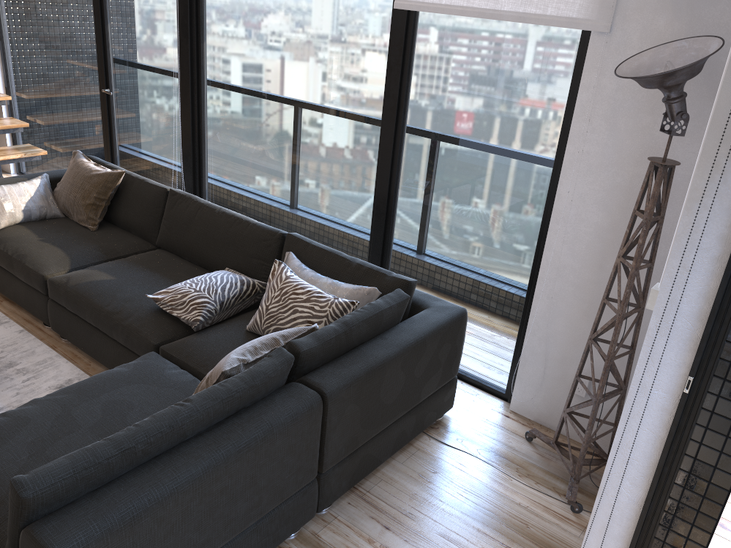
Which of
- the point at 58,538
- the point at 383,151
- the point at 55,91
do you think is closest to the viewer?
the point at 58,538

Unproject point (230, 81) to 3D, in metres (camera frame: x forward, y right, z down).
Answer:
(4.02, -0.84, -1.19)

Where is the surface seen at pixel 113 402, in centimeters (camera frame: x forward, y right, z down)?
(241, -94, 48)

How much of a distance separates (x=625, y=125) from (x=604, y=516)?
58.4 inches

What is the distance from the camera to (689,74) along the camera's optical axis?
2065 mm

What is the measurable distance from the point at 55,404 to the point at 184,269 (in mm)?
1308

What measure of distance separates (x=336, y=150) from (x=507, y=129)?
3.45 feet

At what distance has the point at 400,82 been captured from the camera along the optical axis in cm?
323

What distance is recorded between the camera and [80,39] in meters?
4.88

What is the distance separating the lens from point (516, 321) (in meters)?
3.20

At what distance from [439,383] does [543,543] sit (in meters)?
0.79

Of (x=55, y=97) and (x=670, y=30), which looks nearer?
(x=670, y=30)

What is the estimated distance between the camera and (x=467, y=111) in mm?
3068

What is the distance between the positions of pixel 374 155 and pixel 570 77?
3.68ft

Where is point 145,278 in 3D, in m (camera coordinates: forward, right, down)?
(3.40, -1.15, 0.02)

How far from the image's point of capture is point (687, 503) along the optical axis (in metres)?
1.78

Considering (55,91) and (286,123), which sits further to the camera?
(55,91)

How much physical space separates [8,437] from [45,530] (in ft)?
2.40

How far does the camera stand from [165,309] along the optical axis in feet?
10.0

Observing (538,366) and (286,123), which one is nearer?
(538,366)

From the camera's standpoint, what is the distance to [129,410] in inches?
93.6

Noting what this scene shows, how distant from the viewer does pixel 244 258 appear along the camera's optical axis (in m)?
3.41

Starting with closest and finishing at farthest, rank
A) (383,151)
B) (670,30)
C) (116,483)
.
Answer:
(116,483) → (670,30) → (383,151)
